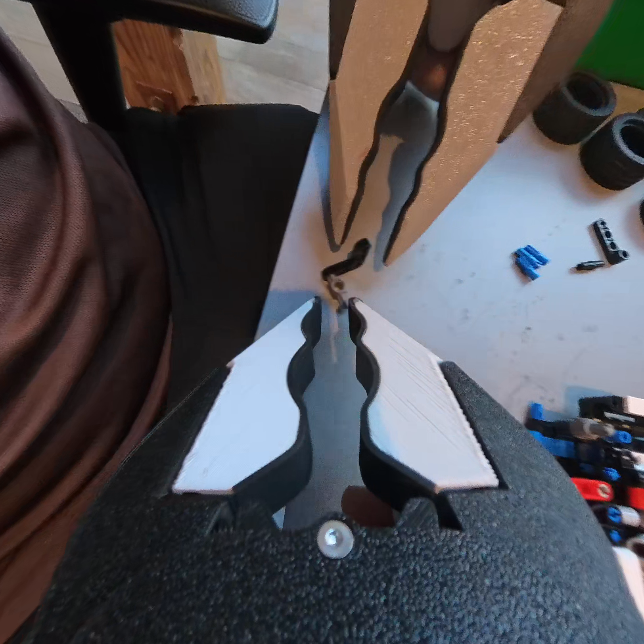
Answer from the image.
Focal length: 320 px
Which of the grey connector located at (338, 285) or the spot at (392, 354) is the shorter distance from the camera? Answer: The spot at (392, 354) sits closer.
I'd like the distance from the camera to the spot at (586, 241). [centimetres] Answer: Roughly 19.8 centimetres.
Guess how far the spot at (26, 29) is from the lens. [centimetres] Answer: Depth: 102.8 centimetres.
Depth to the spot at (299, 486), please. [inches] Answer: Looks like 2.9 inches.
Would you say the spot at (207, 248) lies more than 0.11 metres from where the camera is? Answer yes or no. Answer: Yes.
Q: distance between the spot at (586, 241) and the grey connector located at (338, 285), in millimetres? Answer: My estimate is 166 millimetres.
